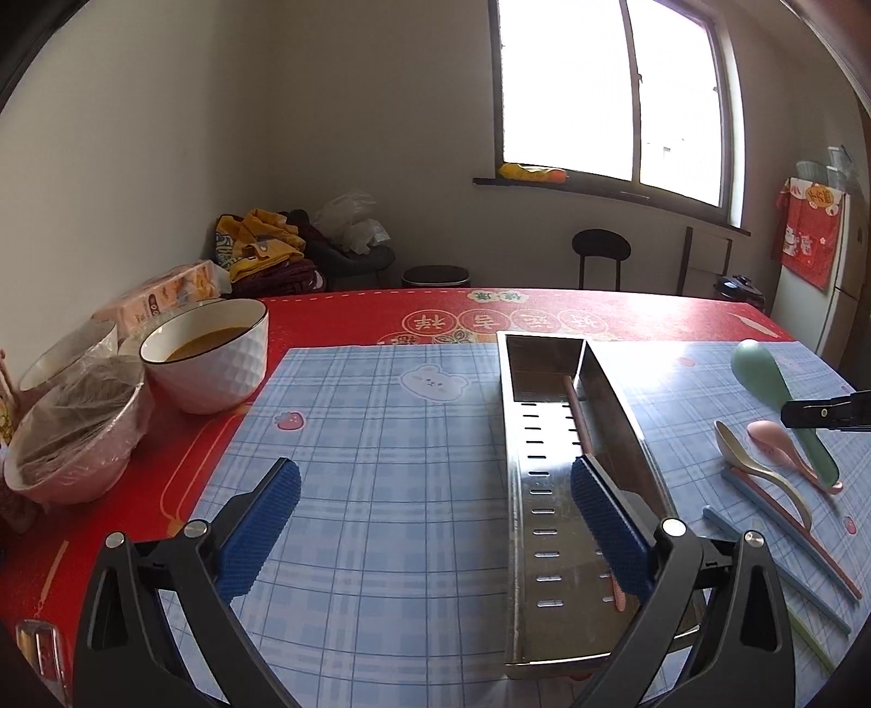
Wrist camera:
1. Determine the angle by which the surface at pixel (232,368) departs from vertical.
around 15 degrees
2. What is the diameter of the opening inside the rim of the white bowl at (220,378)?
around 14.2 cm
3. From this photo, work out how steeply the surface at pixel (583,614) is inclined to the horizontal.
around 0 degrees
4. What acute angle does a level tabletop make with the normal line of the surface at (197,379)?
around 14 degrees
